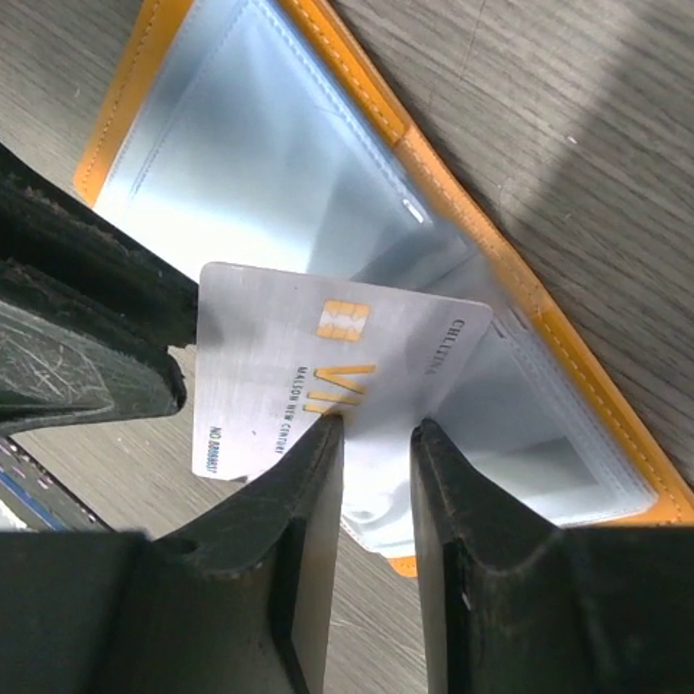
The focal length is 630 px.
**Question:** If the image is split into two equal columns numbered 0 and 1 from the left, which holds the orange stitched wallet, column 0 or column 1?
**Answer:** column 0

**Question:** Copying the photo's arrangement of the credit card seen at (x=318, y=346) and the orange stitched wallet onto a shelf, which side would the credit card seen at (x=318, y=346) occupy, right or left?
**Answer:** right

